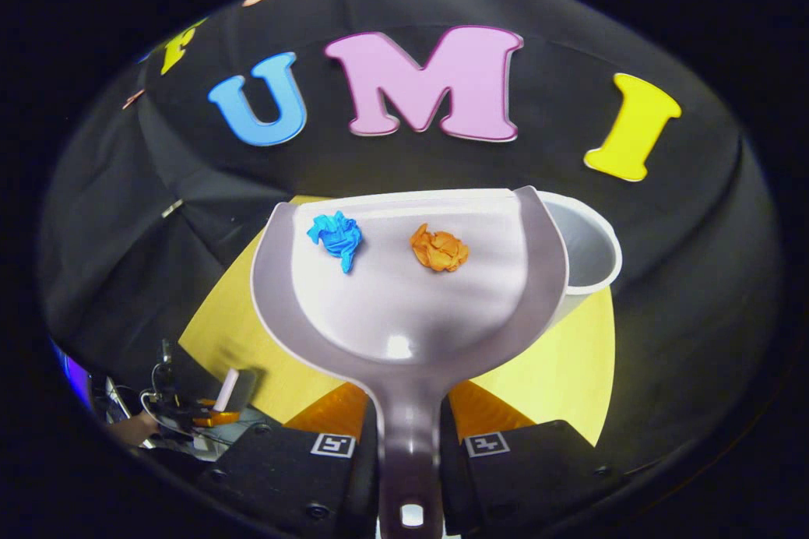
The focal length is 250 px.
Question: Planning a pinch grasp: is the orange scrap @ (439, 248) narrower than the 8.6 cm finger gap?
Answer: yes

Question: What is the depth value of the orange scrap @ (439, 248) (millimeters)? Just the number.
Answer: 166

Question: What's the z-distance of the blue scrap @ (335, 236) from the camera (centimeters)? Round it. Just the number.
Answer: 18

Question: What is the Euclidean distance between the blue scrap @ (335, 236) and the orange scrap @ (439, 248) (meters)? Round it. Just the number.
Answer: 0.08

